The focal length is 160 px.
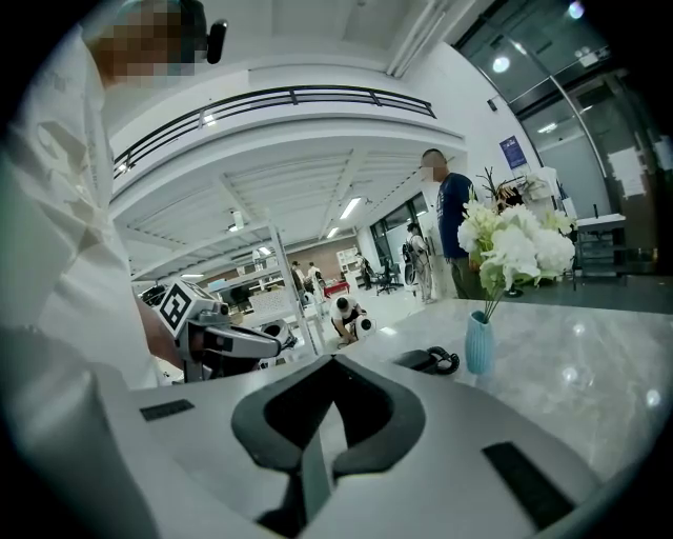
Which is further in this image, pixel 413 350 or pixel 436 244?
pixel 436 244

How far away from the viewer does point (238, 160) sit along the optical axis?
1363 mm

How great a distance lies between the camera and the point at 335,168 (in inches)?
93.58

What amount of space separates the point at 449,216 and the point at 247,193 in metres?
2.72

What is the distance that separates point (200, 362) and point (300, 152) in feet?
6.94

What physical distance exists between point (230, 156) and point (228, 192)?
68.1 cm

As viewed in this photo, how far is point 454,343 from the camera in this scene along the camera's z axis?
1.090 feet

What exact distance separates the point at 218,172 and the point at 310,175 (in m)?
1.42

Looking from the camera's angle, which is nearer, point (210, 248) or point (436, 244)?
point (210, 248)

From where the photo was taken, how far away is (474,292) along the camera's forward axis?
0.99 metres

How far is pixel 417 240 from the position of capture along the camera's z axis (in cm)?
282.7

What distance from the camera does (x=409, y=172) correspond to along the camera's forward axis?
2.98 meters

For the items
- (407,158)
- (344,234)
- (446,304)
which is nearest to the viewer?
(446,304)

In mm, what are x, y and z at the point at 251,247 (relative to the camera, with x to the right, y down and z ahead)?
(-1049, -315, 1812)

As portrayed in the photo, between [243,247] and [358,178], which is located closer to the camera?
[243,247]

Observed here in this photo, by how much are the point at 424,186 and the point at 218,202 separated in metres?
4.07

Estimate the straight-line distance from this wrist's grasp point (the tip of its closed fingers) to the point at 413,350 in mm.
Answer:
379

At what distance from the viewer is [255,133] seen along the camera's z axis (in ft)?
4.10

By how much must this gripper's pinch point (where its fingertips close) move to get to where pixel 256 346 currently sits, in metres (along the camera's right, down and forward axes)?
(-0.090, 0.034, 0.062)

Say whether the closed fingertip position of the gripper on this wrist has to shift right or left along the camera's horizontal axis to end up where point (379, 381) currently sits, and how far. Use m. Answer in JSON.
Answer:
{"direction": "right", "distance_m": 0.027}

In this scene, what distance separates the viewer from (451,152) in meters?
2.00

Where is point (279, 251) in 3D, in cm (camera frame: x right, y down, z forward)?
(-50.9, -19.7, 134.4)

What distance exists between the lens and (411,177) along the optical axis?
127.73 inches

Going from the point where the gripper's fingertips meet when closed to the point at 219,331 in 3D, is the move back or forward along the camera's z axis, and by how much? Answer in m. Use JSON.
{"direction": "forward", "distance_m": 0.060}

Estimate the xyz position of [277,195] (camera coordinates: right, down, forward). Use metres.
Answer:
(-1.075, -1.400, 2.587)

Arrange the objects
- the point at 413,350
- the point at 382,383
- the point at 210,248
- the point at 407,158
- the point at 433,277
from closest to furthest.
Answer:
the point at 382,383 → the point at 413,350 → the point at 210,248 → the point at 407,158 → the point at 433,277

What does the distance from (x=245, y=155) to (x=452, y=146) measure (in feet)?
9.89
